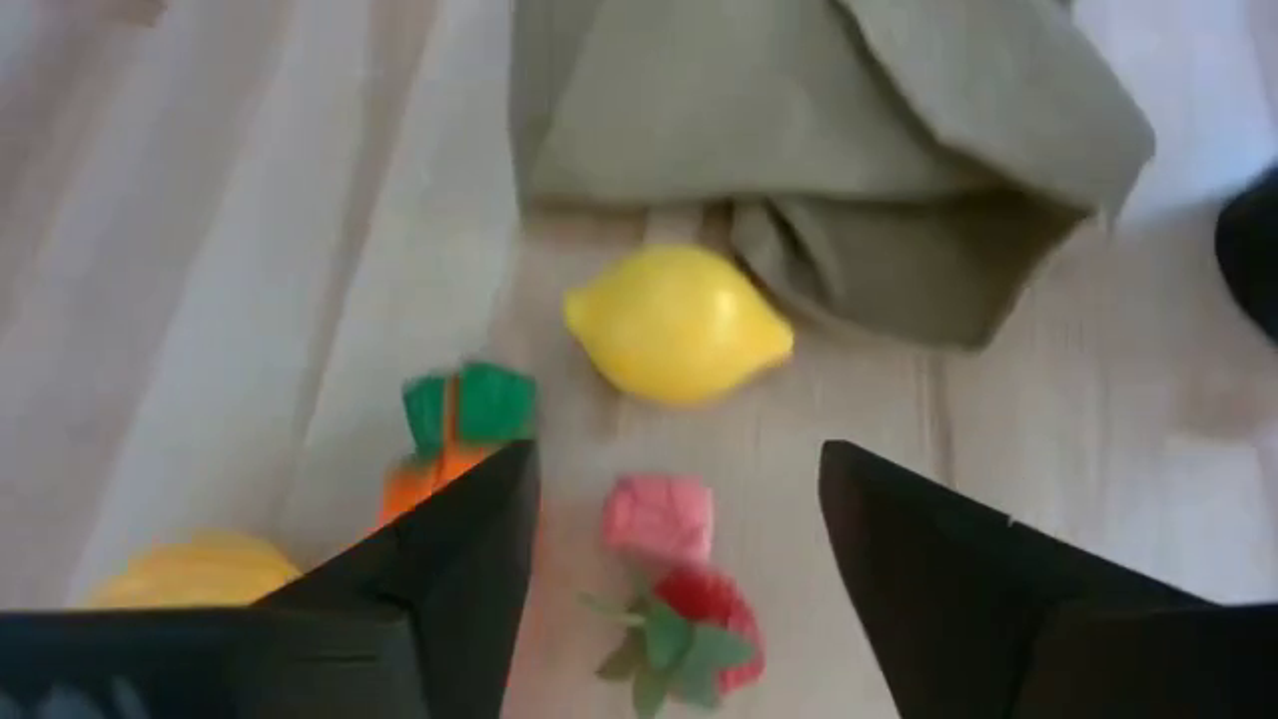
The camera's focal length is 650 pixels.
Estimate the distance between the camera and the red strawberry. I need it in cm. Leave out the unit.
15.0
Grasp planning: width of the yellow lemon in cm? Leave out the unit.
4.6
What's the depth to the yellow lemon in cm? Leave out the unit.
16.3
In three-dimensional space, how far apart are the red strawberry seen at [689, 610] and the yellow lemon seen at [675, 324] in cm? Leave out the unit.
6.8
